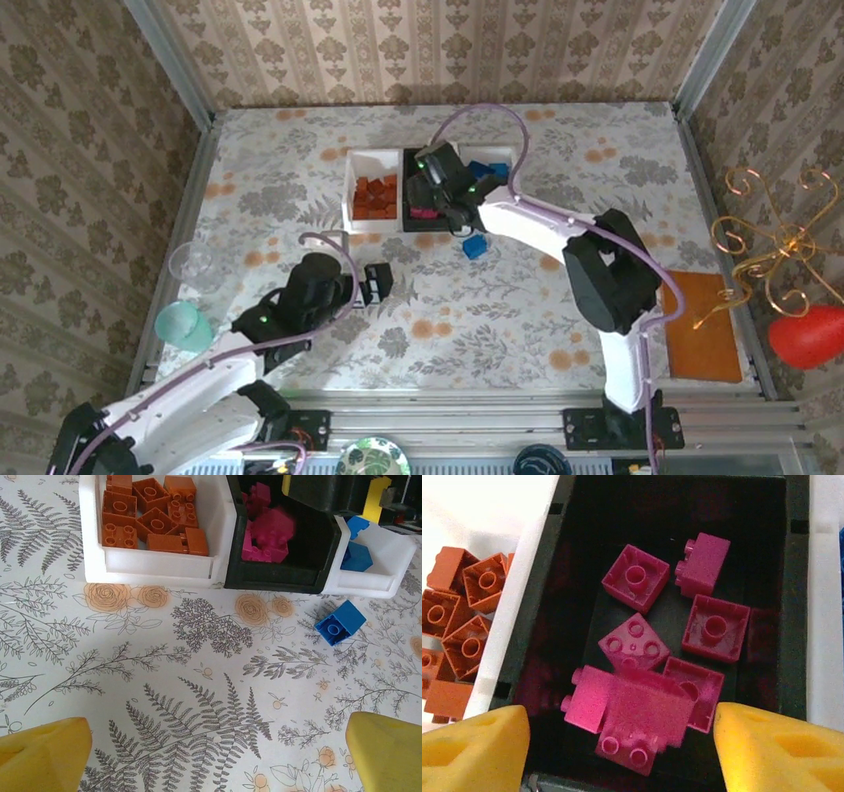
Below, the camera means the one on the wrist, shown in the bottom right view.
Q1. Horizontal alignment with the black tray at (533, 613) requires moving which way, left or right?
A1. Left.

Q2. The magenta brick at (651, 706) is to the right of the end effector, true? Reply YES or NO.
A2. YES.

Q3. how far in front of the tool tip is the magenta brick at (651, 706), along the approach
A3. 5.2 cm.

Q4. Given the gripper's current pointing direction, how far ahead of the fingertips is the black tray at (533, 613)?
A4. 5.3 cm.

